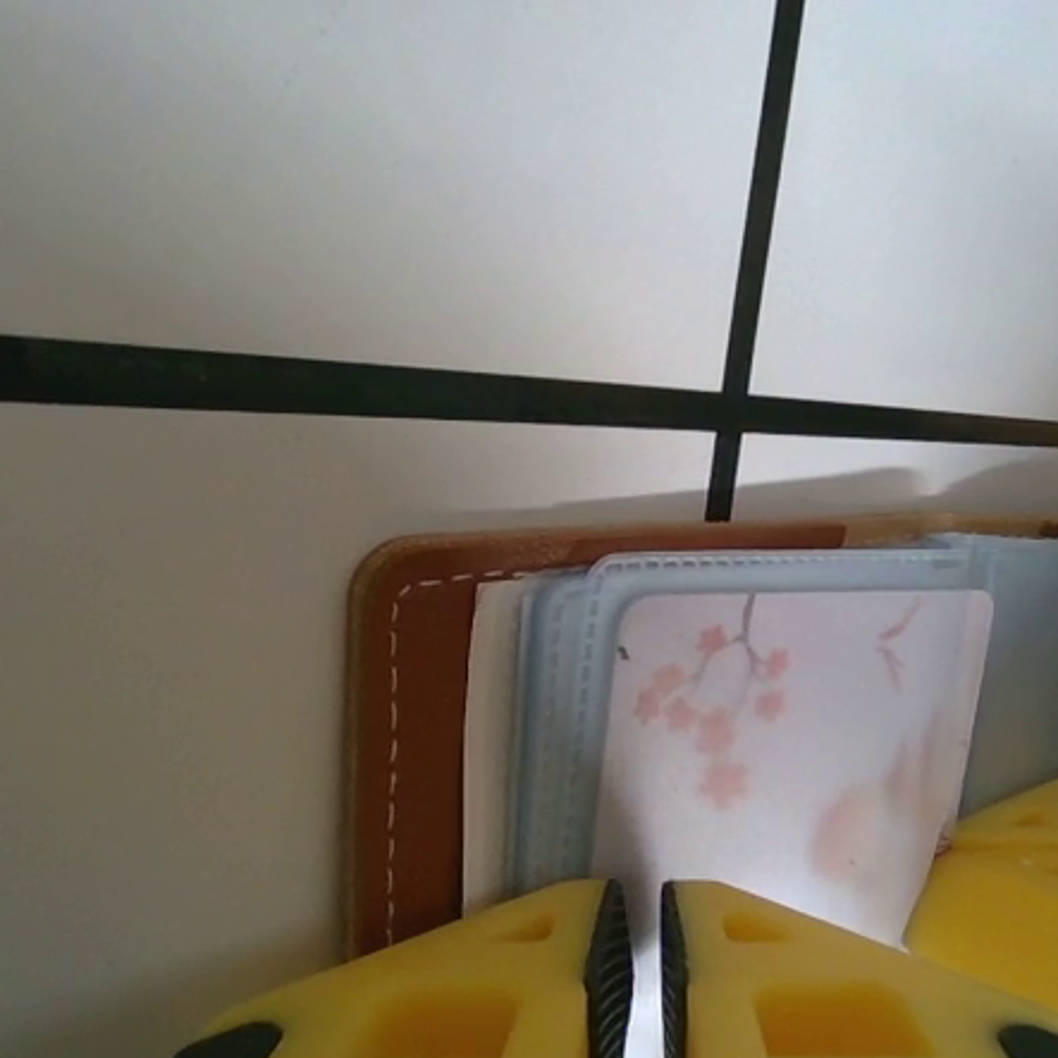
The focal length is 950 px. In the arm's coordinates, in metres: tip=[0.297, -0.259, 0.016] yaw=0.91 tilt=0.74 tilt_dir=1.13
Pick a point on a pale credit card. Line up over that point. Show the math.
Pale credit card: pixel (808, 729)
Spot straight below the gripper: (618, 908)
Error right in the picture ≈ 0.025 m
Error up in the picture ≈ 0.014 m
Picture right, in the arm's axes = (cos(yaw), sin(yaw)) = (cos(0.91), sin(0.91)) = (0.614, 0.790)
Picture up, in the arm's axes = (-sin(yaw), cos(yaw)) = (-0.790, 0.614)
Move = error right × picture right + error up × picture up = 0.025 × (0.614, 0.790) + 0.014 × (-0.790, 0.614) = (0.004, 0.028) m
Goal = tip + move = (0.297, -0.259) + (0.004, 0.028) = (0.301, -0.231) m
Length of the move = √(0.004² + 0.028²) = 0.028 m
Already lined up (within 0.02 m)? 0.028 ≥ 0.02, so no
